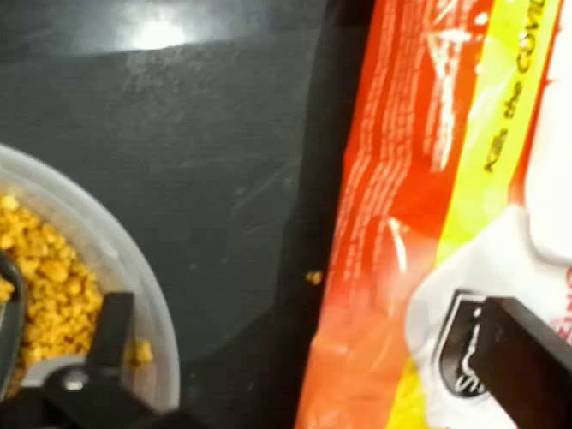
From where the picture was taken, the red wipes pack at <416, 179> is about 185 mm away.
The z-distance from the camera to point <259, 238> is 206 mm.
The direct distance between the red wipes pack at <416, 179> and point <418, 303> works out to 35 mm.
